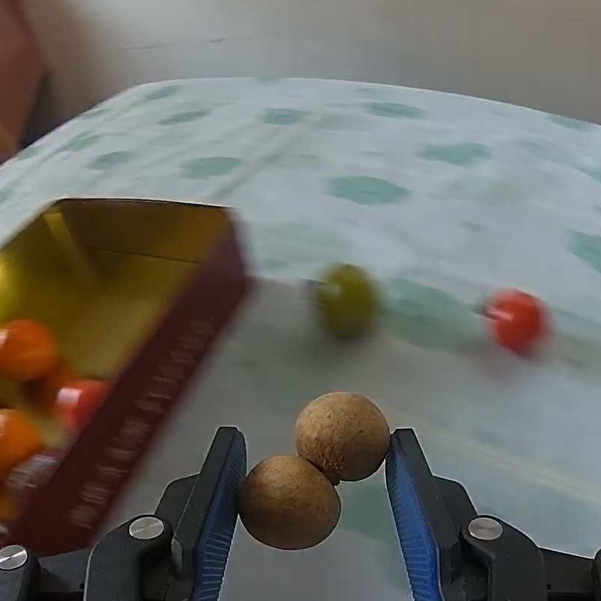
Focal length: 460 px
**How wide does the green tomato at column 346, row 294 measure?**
Somewhere near 3.0 centimetres.

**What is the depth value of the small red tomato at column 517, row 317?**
20.9 centimetres.

